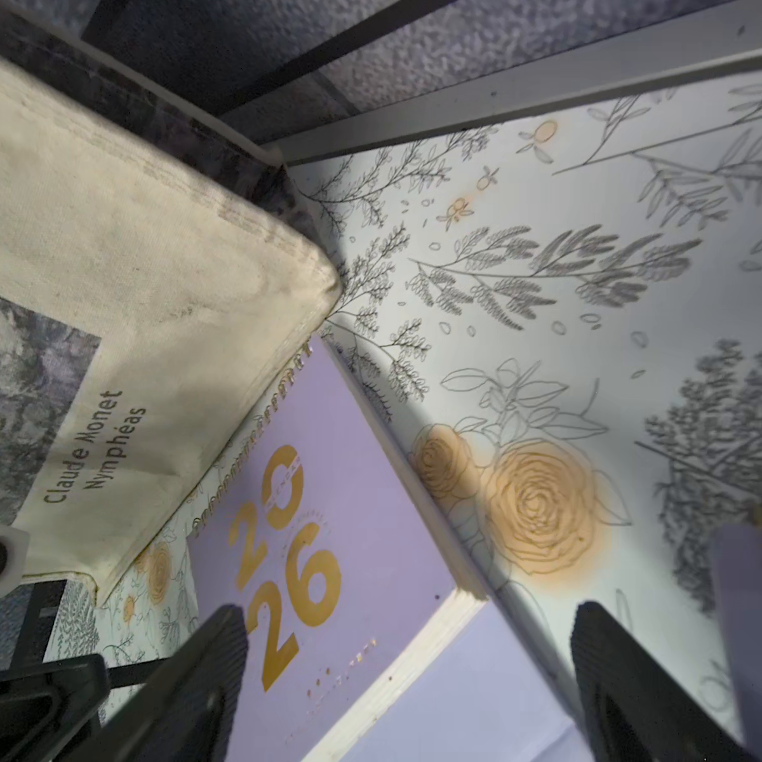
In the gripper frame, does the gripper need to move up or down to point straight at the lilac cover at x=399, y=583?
down
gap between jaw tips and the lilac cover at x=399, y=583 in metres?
0.053 meters
